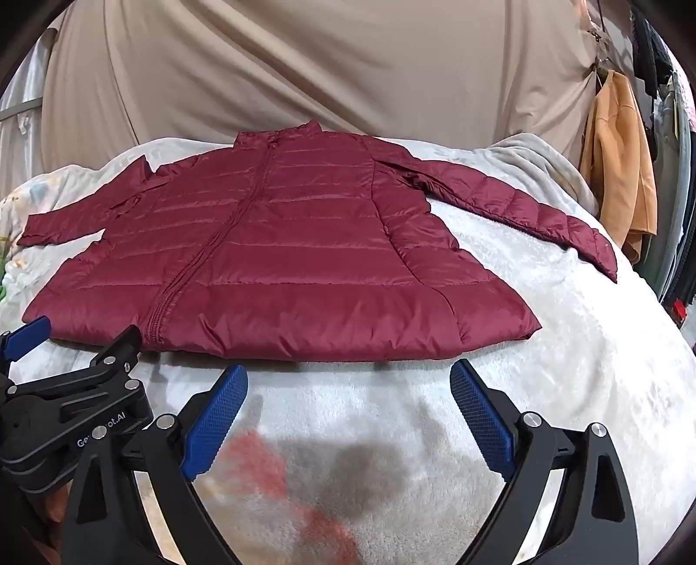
The depth at the white fleecy blanket near (566, 370) is 0.202 metres.
The distance from the spot at (296, 389) to the white fleecy blanket near (566, 370) is 0.266 metres.
Depth comparison of the spot at (530, 150) and the beige sheet near (305, 74): the farther is the spot at (530, 150).
The estimated depth of the spot at (260, 416) from the camera is 0.177 metres.
Of the spot at (363, 508) and the spot at (455, 204), nearest the camera position is the spot at (363, 508).
Of the spot at (577, 313) and the spot at (464, 439), the one sitting further away is the spot at (577, 313).
The range from the camera to the spot at (296, 389) is 0.195 metres.
